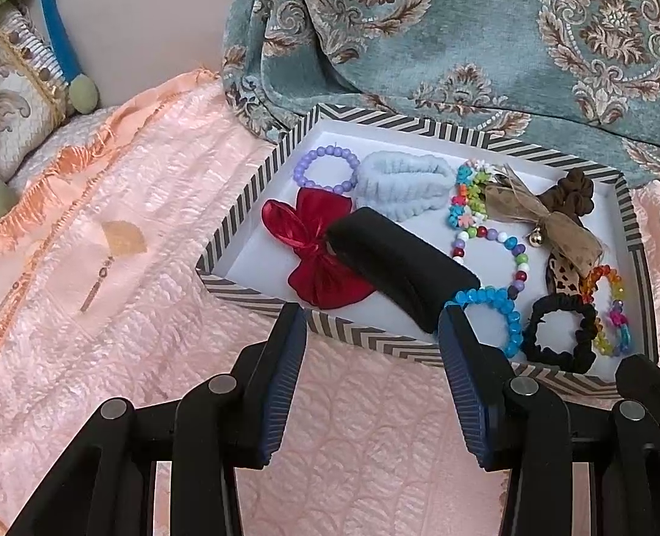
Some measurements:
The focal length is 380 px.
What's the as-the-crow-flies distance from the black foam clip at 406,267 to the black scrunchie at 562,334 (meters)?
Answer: My estimate is 0.127 meters.
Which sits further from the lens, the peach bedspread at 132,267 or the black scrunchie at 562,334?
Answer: I'd go with the peach bedspread.
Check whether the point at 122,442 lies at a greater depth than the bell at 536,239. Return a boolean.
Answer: false
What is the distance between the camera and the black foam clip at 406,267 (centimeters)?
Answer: It's roughly 24.6 centimeters from the lens.
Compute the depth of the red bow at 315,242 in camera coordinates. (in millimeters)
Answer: The depth is 275 millimeters.
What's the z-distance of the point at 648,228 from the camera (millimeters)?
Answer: About 268 millimeters from the camera.
